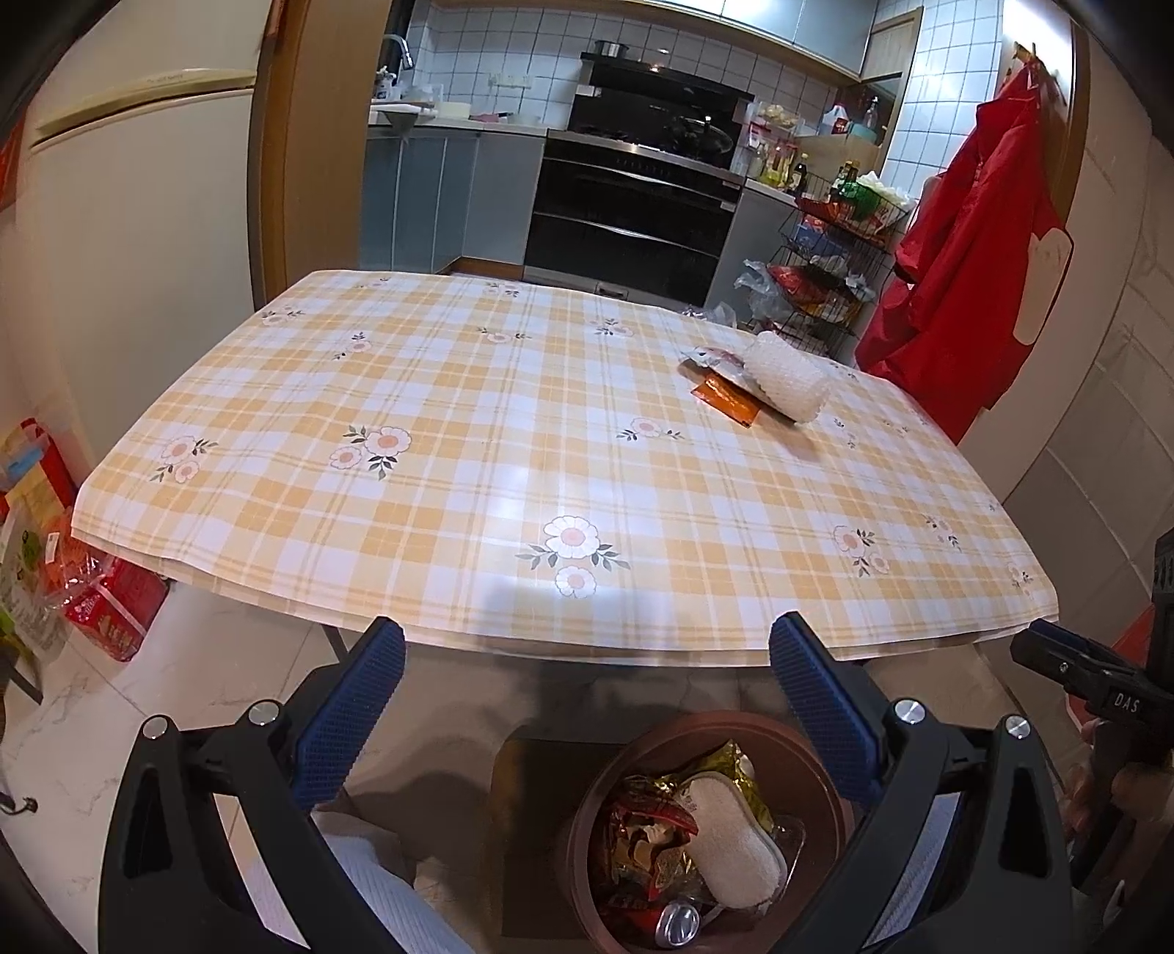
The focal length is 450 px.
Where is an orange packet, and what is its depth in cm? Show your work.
Pixel: (723, 395)
Edge pixels: (702, 381), (756, 416)
Size in pixels = √((756 - 702)² + (416 - 381)²) = 64 px
Actual size ≈ 7.6 cm
Distance from the camera = focal length · actual size / size in pixels = 450 · 7.6 / 64 = 53.4 cm
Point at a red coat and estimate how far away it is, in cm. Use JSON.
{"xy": [939, 336], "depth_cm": 64.7}
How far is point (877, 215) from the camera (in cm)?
110.0
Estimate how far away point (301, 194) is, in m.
0.641
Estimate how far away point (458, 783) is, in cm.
56.2
